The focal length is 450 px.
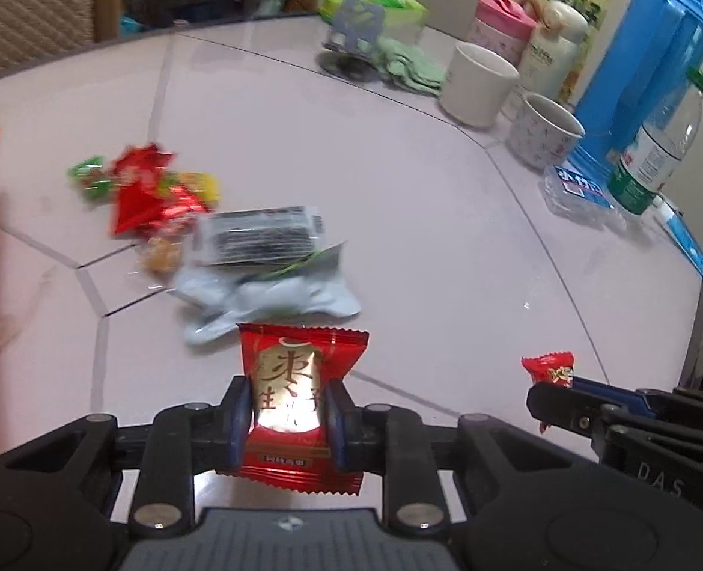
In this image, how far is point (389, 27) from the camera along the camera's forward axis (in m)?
0.578

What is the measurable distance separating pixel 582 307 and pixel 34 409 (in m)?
0.437

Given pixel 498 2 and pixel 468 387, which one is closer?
pixel 468 387

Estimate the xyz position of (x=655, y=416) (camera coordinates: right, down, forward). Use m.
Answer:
(0.146, 0.061, 0.169)

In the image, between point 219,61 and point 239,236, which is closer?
point 239,236

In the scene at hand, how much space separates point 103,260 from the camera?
0.886 feet

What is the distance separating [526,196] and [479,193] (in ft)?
0.226

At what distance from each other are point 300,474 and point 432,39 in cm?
79.3

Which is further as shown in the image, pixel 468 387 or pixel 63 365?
pixel 468 387

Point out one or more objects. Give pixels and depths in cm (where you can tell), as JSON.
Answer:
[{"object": "white mug", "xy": [478, 84], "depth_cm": 47.5}, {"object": "silver pouch", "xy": [268, 300], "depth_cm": 26.3}, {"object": "clear dark-filled pack", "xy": [258, 243]}, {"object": "gold panel", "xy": [294, 378], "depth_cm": 15.0}, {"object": "tissue pack", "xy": [574, 193], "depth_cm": 44.4}, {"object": "patterned cup", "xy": [545, 129], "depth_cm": 45.8}]

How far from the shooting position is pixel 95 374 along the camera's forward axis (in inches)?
8.81

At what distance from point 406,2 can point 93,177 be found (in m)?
0.523

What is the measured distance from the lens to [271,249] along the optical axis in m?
0.286

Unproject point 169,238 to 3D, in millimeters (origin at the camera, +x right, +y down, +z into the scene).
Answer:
(-120, -31, 279)

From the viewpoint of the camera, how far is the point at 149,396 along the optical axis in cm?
22.8

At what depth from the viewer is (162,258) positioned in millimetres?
267

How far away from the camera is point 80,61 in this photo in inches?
16.37

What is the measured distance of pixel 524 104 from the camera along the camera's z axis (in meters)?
0.470
